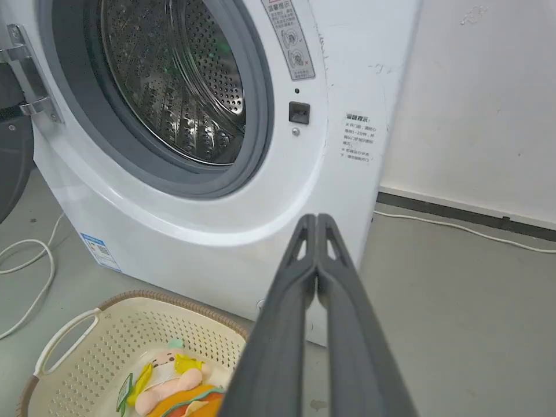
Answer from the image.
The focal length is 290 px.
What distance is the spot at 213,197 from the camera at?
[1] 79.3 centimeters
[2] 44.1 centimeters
2
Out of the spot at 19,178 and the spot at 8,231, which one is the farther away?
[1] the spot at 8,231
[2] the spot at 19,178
1
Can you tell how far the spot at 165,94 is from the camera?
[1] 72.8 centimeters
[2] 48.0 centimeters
2
